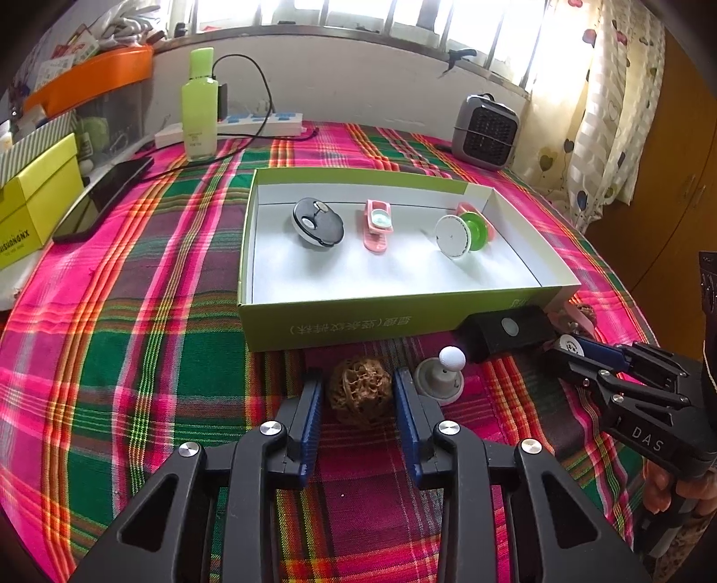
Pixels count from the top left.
The camera is separated from the brown wrinkled walnut at (360,395) by 0.10 m.
From the lens, the spot at (291,296) is about 0.16 m away.
The spot at (228,293) has a depth from the camera of 0.15 m.
The depth of the spot at (350,308) is 0.12 m.
The spot at (265,132) sits 0.35 m from the camera.
The camera is separated from the spot at (154,265) by 0.16 m.
